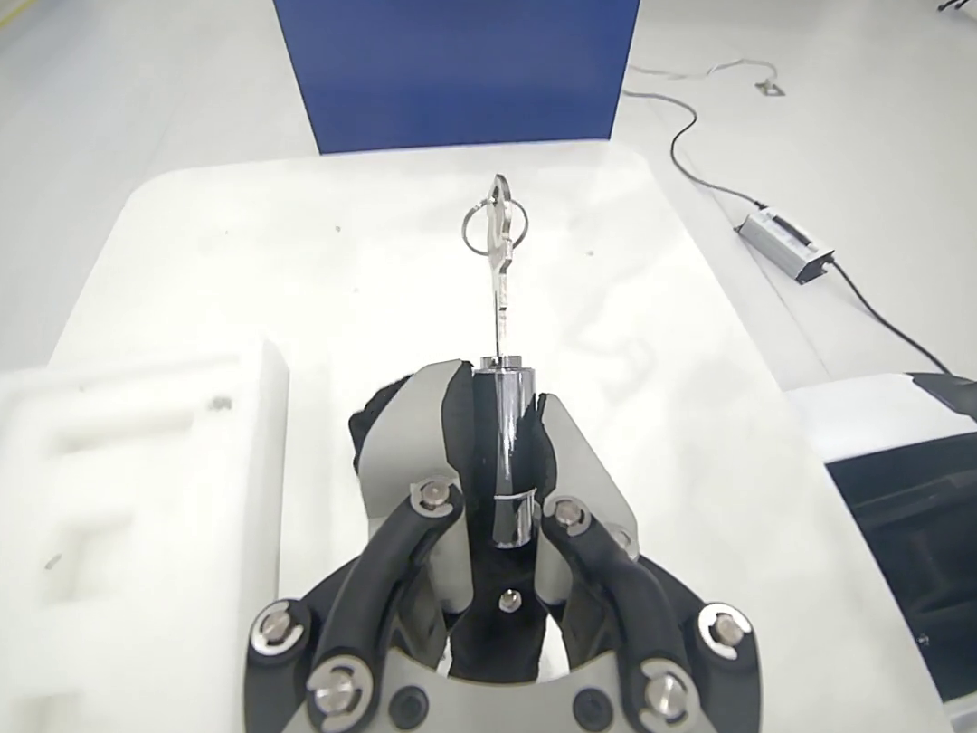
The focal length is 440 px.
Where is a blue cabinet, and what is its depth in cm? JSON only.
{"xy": [450, 25], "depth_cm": 46.8}
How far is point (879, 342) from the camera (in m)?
1.210
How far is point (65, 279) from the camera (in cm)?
121.1
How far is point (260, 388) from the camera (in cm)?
28.9
